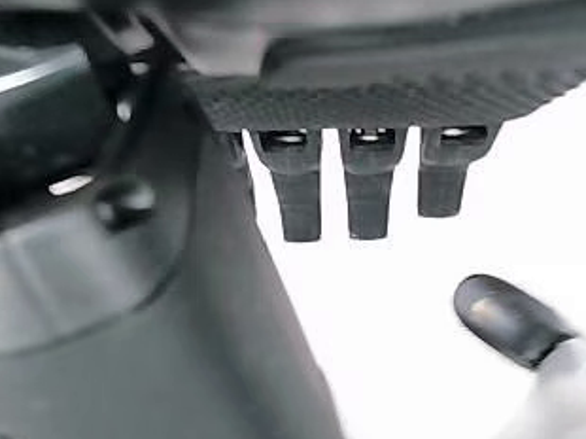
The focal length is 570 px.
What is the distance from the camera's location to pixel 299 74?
7.5 centimetres

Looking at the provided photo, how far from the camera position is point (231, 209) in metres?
0.067

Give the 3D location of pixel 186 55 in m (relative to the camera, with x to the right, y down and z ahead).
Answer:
(-0.012, -0.019, 0.068)

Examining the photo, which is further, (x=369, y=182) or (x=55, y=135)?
(x=369, y=182)

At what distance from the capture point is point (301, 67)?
72 millimetres

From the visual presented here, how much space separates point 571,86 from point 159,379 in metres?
0.067

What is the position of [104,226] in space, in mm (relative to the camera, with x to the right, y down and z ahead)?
(-18, 1, 54)

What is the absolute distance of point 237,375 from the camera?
0.207 feet

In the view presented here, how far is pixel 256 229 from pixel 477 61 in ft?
0.109

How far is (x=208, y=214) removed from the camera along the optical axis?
0.063m

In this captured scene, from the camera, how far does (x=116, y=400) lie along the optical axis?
0.058m

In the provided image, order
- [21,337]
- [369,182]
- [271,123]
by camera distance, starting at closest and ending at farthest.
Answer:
1. [21,337]
2. [271,123]
3. [369,182]

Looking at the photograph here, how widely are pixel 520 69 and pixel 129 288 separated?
54 millimetres

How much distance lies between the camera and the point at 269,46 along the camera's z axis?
0.220 feet

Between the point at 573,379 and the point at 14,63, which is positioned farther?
the point at 573,379

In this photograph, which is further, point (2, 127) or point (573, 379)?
point (573, 379)

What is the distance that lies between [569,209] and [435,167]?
455mm

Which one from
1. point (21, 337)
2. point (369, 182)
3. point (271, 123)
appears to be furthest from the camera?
point (369, 182)

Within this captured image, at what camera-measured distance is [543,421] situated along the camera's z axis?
0.092 meters

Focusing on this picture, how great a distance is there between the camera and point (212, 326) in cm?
6.1

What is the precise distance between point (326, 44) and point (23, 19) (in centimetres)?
3.1

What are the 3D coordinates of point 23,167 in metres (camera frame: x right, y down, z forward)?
(-0.029, -0.005, 0.063)

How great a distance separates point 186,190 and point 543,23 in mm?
42
